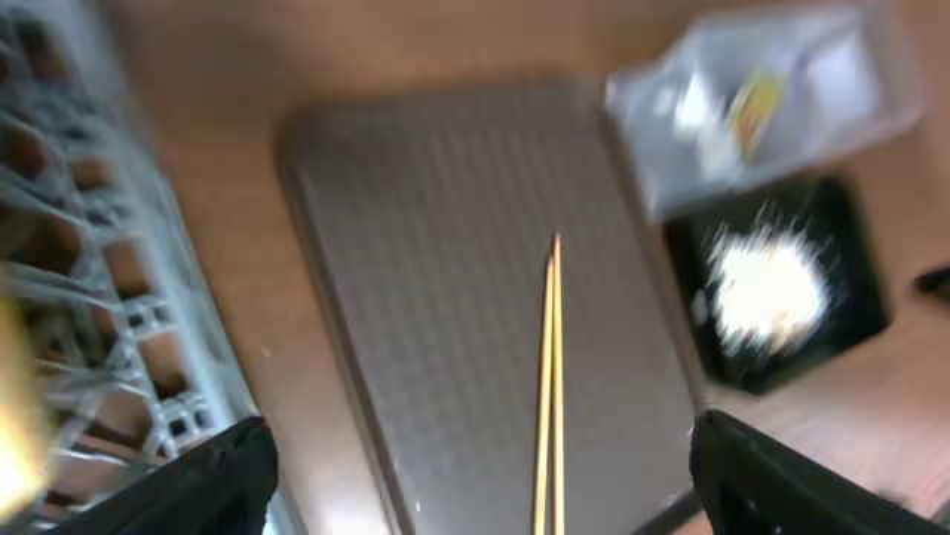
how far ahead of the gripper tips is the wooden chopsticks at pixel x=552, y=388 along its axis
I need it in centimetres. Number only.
24.3
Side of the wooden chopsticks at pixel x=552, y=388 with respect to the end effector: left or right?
right
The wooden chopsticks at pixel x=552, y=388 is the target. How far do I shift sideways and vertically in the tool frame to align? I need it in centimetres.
right 6.2, then down 19.2
